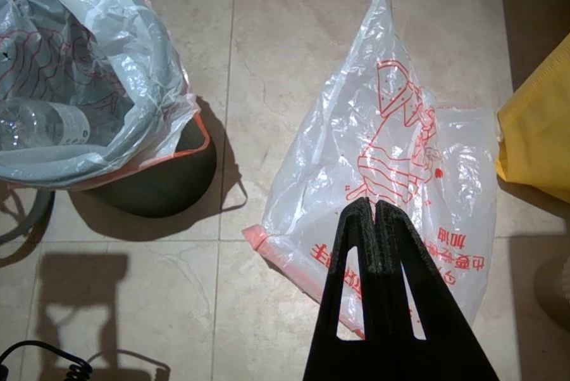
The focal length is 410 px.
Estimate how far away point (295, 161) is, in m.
0.616
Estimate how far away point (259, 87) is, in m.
0.725
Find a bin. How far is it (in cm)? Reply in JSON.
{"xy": [150, 184], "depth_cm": 54.9}
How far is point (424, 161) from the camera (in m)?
0.597
